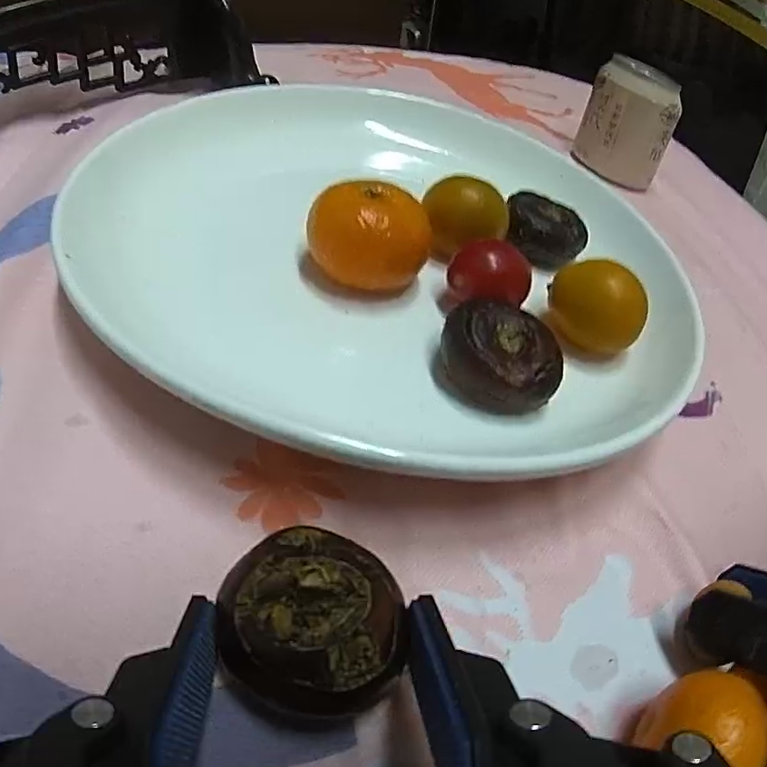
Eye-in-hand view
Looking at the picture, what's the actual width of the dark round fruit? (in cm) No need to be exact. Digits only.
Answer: 4
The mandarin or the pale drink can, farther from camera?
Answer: pale drink can
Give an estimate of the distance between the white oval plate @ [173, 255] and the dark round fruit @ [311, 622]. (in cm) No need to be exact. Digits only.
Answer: 15
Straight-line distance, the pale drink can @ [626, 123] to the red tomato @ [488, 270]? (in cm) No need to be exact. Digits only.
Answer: 24
